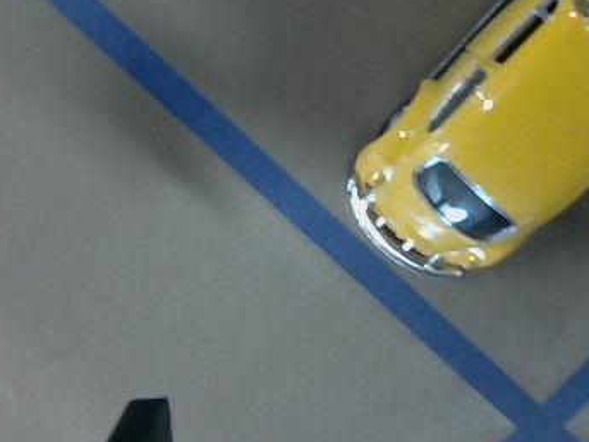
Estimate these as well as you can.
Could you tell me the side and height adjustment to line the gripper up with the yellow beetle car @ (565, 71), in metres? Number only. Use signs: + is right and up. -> (0.039, 0.068)
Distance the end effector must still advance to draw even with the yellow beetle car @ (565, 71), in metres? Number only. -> 0.037
